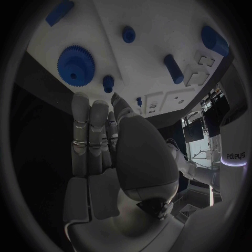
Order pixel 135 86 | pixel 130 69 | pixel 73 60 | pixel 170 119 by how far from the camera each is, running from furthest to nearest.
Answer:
pixel 170 119, pixel 135 86, pixel 130 69, pixel 73 60

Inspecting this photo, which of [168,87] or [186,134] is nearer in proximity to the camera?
[168,87]

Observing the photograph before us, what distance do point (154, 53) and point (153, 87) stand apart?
0.300 ft

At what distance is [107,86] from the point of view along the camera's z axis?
0.377 feet

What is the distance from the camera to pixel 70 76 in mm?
76

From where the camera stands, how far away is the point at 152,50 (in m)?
0.071

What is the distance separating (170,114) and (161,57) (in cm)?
34.4

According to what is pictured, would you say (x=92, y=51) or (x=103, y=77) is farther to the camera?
(x=103, y=77)

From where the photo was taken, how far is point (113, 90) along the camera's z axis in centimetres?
15.4

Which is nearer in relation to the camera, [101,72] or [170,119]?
[101,72]

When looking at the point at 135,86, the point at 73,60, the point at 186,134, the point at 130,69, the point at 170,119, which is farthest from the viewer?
the point at 186,134

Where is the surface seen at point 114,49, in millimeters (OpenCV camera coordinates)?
(-12, -77, 68)

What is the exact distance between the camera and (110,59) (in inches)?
3.59

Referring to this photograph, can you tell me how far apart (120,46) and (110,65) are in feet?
0.128

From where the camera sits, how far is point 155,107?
0.789 ft

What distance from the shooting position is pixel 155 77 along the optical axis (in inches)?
4.45

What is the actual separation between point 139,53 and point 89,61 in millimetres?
71

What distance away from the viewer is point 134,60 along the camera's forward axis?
0.085 metres

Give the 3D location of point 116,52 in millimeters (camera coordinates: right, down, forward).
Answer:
(-10, -76, 72)

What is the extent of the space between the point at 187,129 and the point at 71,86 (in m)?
1.974

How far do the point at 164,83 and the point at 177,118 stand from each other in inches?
17.15

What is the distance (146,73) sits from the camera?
0.348 feet

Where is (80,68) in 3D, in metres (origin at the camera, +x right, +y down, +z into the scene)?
(-0.061, -0.063, 0.072)
